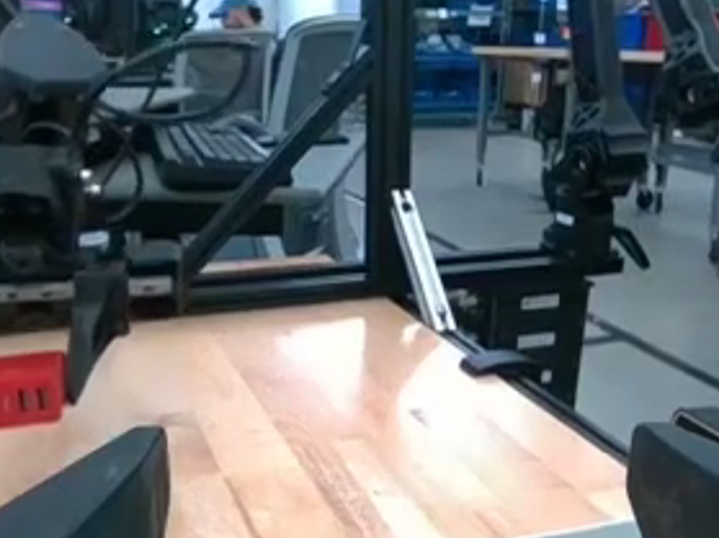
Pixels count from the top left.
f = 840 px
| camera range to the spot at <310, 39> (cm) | 186.5 |
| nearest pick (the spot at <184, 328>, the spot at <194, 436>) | spot at <194, 436> |
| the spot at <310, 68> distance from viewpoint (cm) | 187.6 |
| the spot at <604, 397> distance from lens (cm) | 278.5 |
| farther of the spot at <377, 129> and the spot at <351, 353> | spot at <377, 129> |
